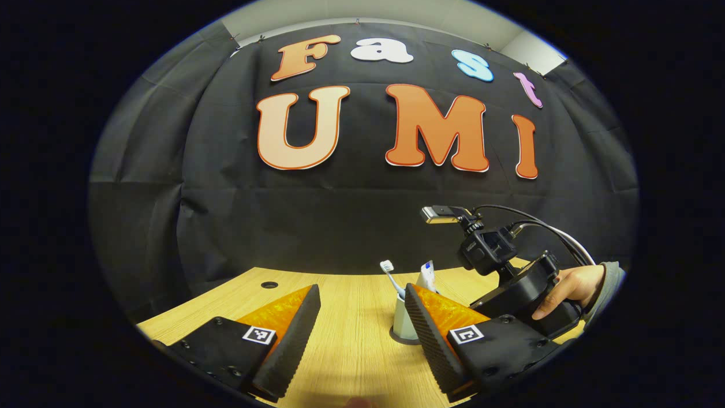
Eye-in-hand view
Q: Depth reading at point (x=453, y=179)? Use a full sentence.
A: By my estimate, point (x=453, y=179) is 0.559 m from the camera.
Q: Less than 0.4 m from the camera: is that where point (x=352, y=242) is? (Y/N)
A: N
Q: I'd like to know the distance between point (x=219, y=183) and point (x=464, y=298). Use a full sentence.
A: A string stretched from point (x=219, y=183) to point (x=464, y=298) would measure 0.934 m.
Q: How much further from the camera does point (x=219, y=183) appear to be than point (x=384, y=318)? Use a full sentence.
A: Behind point (x=384, y=318), at a greater camera distance, sits point (x=219, y=183), by 0.167 m.
